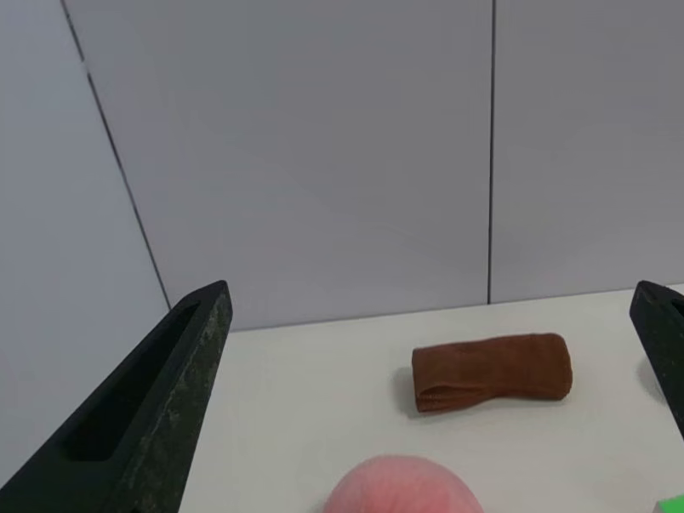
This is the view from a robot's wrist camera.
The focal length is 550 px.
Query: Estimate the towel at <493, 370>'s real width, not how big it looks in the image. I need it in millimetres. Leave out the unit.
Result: 60
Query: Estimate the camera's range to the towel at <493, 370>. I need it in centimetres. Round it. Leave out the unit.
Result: 53
